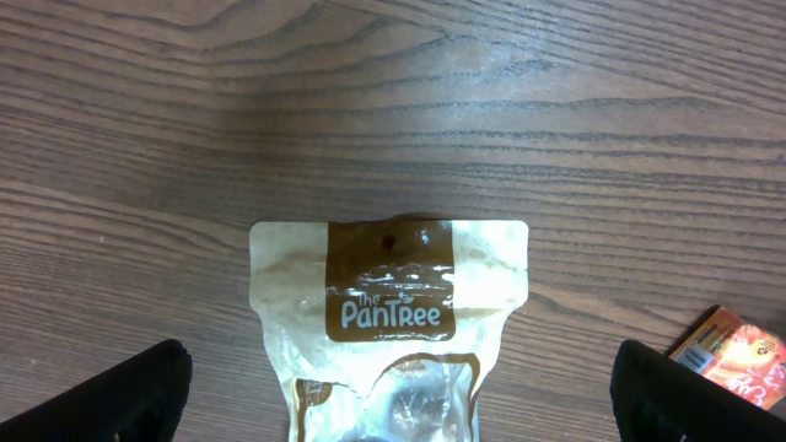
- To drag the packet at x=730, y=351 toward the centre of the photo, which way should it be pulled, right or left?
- left
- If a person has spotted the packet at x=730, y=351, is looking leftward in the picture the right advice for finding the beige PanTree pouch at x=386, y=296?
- yes
